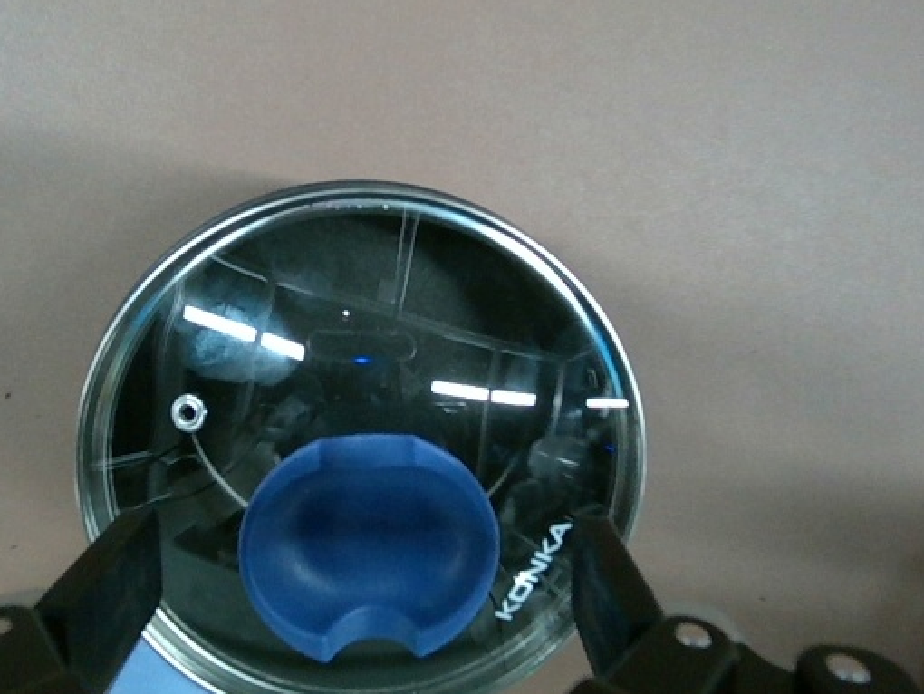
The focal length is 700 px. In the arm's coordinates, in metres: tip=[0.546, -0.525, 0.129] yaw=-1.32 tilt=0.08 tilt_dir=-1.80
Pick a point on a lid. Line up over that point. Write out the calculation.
Lid: at (330, 310)
Where the gripper would land: (367, 549)
Offset right in the image ≈ -0.010 m
Offset up in the image ≈ 0.046 m
Image right, in the arm's axes = (cos(yaw), sin(yaw)) = (cos(-1.32), sin(-1.32)) = (0.248, -0.969)
Image up, in the arm's axes = (-sin(yaw), cos(yaw)) = (0.969, 0.248)
Move = offset right × image right + offset up × image up = -0.010 × (0.248, -0.969) + 0.046 × (0.969, 0.248) = (0.042, 0.021) m
Goal = tip + move = (0.546, -0.525) + (0.042, 0.021) = (0.588, -0.504) m
Length of the move = √(0.042² + 0.021²) = 0.047 m
Lined up before moving (within 0.02 m)? 0.047 ≥ 0.02, so no
